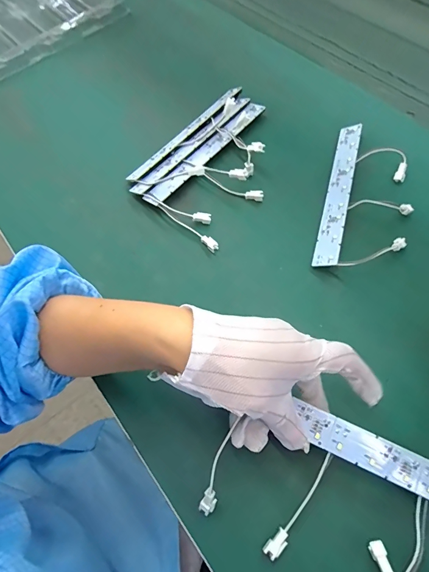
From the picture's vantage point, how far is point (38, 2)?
2.000 feet

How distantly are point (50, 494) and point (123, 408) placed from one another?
187 mm

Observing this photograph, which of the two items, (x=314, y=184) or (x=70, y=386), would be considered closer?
(x=314, y=184)

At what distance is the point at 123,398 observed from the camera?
0.958 feet

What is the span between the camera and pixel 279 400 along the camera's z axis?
0.230m

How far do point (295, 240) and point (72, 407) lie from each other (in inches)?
35.20

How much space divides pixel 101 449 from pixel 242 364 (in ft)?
1.079

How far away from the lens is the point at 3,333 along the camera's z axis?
0.735ft

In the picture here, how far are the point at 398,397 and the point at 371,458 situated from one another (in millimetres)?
64

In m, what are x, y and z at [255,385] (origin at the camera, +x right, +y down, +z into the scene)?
(0.025, 0.061, 0.216)

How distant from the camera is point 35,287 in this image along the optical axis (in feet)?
0.772

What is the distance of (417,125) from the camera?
1.387ft

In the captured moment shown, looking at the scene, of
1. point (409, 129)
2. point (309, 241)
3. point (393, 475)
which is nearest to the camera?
point (393, 475)

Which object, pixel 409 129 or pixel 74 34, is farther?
pixel 74 34

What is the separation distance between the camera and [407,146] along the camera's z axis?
0.406 metres

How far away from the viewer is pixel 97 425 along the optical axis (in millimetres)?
501

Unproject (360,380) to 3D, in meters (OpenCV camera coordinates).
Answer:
(0.102, 0.066, 0.245)

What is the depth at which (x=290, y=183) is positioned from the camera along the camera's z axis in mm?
395

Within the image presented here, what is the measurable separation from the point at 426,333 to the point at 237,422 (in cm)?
19.0

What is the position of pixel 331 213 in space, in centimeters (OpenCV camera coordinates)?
(12.0, -7.5, 36.2)

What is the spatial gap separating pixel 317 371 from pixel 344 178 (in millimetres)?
236

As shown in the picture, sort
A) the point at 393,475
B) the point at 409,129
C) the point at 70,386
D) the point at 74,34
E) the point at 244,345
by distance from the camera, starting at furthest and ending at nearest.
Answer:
the point at 70,386
the point at 74,34
the point at 409,129
the point at 393,475
the point at 244,345

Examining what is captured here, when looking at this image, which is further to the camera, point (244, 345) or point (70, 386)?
point (70, 386)
